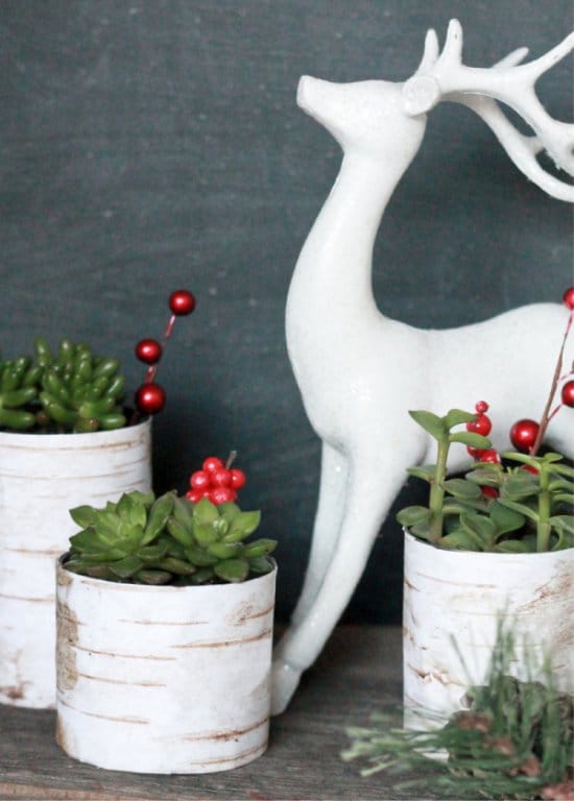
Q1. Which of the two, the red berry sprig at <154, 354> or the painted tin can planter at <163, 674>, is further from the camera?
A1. The red berry sprig is deeper.

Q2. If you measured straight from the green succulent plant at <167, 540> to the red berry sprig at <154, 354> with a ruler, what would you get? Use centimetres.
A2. Just about 14.3cm.

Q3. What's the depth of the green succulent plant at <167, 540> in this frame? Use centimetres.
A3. It's about 77.7cm away.

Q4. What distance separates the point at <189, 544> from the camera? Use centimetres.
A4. About 77.0cm.

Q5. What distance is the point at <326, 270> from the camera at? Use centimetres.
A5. I'd say 82.1cm.

